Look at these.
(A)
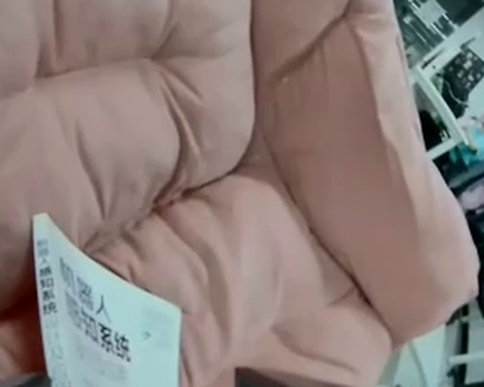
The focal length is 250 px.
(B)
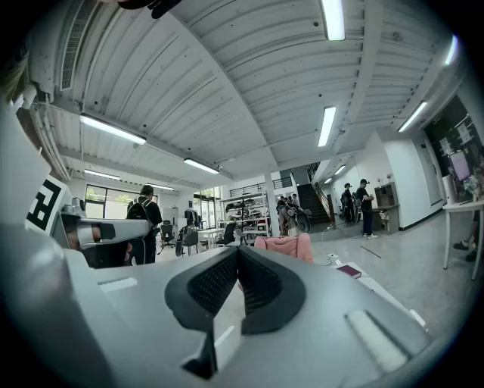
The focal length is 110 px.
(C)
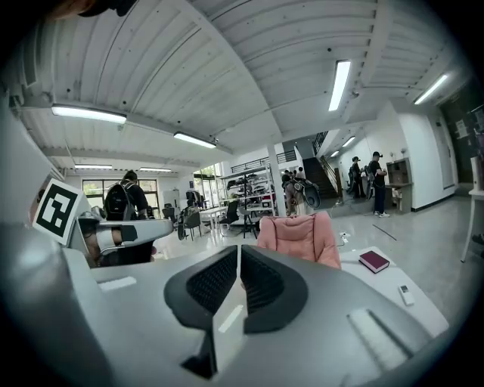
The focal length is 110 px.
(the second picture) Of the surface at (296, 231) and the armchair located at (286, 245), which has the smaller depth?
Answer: The closer one is the armchair located at (286, 245).
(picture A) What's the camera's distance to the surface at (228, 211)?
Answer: About 309 mm from the camera.
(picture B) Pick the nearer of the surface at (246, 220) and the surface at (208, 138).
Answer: Looks like the surface at (208, 138).
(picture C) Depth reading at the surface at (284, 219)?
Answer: That's 1068 mm.
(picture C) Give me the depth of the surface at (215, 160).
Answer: The depth is 4570 mm.
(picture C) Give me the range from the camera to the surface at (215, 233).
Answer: The surface at (215, 233) sits about 3342 mm away.
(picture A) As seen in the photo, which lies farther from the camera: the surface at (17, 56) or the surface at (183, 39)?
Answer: Looks like the surface at (183, 39).
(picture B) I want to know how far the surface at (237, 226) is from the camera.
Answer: The surface at (237, 226) sits about 3719 mm away.
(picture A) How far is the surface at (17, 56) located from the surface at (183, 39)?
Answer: approx 143 mm
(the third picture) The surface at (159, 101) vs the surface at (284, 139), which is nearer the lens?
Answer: the surface at (159, 101)
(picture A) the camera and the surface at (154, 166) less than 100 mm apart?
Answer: no
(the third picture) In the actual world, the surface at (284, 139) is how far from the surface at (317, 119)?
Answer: It's about 1179 mm.
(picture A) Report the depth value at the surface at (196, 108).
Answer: Depth: 246 mm.
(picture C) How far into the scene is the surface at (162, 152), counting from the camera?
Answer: Looks like 3102 mm.
